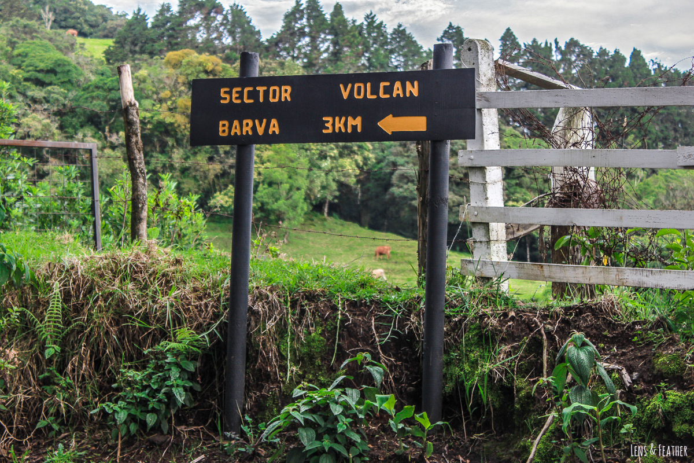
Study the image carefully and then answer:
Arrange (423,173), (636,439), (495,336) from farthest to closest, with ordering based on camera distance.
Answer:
1. (423,173)
2. (495,336)
3. (636,439)

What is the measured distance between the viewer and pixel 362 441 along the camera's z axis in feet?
7.77

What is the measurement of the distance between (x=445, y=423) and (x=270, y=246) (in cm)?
242

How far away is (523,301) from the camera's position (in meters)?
3.04

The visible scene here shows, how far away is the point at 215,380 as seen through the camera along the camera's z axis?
9.92 ft

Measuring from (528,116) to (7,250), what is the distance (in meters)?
3.51

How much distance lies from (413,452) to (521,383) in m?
0.67

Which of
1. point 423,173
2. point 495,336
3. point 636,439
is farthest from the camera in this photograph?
point 423,173

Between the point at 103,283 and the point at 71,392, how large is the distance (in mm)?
673

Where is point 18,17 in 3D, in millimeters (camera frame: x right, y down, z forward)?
(-34524, -22439, 51562)

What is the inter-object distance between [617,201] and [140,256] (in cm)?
327

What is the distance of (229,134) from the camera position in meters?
2.72

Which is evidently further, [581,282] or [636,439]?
[581,282]

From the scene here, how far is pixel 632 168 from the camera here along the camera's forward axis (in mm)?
3070

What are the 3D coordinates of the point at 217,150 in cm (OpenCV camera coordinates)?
(-790, -496, 3000)

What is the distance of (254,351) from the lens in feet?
9.84

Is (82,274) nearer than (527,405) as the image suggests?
No

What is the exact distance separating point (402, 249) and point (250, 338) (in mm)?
26076

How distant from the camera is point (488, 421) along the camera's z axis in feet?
9.05

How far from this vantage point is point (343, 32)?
36906mm

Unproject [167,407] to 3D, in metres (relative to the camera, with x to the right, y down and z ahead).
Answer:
(-1.06, 1.03, 2.89)

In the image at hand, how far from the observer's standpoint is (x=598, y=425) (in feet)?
6.68

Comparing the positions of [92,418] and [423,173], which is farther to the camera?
[423,173]
